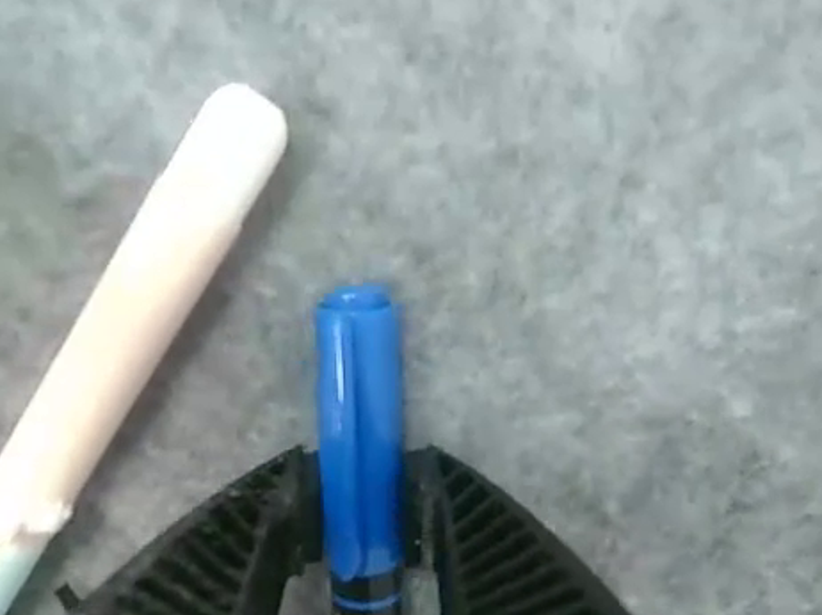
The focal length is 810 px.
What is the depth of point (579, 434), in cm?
11.0
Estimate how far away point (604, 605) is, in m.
0.09
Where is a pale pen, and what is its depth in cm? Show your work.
Position in the image: (123, 343)
Endpoints: (14, 429), (92, 473)
Span in the image = sqrt((92 - 14)**2 + (473 - 429)**2) = 90 px
Physical span ~ 1.2 cm
Depth = focal length * physical span / span in the image = 810 * 1.2 / 90 = 10.8 cm
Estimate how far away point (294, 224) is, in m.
0.10
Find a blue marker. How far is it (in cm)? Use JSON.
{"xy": [354, 415], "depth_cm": 10.8}
